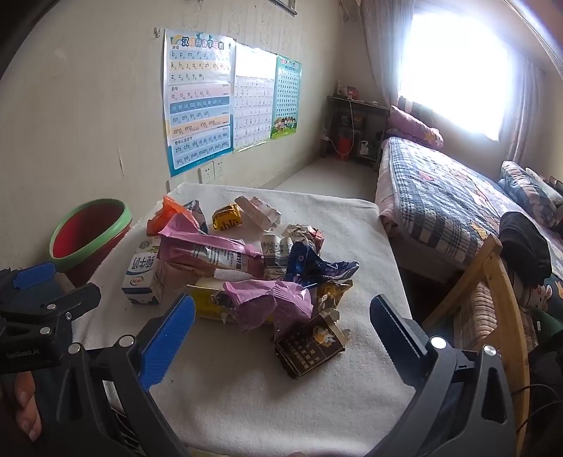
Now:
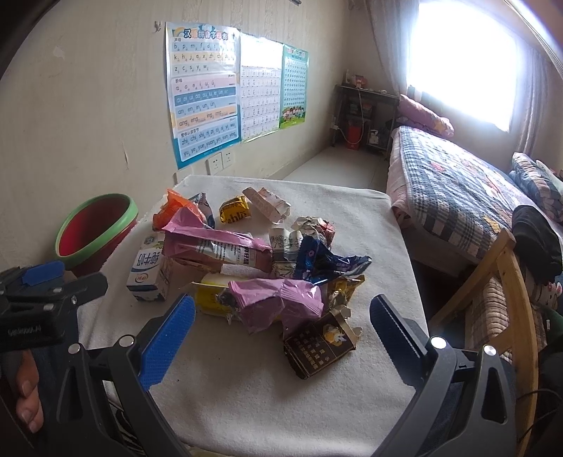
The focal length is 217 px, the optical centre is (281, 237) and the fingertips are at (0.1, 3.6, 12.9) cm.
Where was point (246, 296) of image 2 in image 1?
[241, 295]
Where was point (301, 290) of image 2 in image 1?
[292, 291]
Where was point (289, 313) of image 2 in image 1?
[281, 313]
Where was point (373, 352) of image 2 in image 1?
[362, 354]
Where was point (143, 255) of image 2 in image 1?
[138, 259]
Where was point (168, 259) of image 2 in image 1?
[163, 263]
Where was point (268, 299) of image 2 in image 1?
[262, 297]
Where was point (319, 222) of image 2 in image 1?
[309, 230]
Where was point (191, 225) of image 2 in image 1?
[186, 230]
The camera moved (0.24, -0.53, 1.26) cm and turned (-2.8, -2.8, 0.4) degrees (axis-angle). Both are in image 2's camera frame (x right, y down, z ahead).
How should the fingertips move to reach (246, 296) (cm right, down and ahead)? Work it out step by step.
In image 1: (241, 295)
Lens distortion: small
With the camera's turn undone = (241, 295) rotated by (2.8, 2.8, -0.4) degrees = (253, 284)
Parallax in y = 284 − 296 = -12 px
Pixels from centre = 284 − 237 = 47 px
Depth = (focal length × move down − pixels from centre × move ahead) ÷ parallax = (217 × (-0.53) − 47 × 1.26) ÷ (-12) = (-115.01 − 59.22) ÷ (-12) = -174.23 ÷ (-12) = 14.5 cm
Right of the camera ≈ -2.5 cm
Down from the camera ≈ 4.1 cm
From the fingertips = (right, down, depth) − fingertips = (-2.5, 4.1, 14.5) − (0.1, 3.6, 12.9) = (-2.6, 0.5, 1.6) cm
Between the fingers? maybe
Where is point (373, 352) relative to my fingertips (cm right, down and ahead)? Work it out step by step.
In image 1: (362, 354)
Lens distortion: too large to triangulate
Depth by eye ≈ 21.7 cm
Right of the camera ≈ 11.1 cm
Down from the camera ≈ 14.0 cm
From the fingertips = (right, down, depth) − fingertips = (11.1, 14.0, 21.7) − (0.1, 3.6, 12.9) = (11.0, 10.4, 8.8) cm
Between the fingers? no
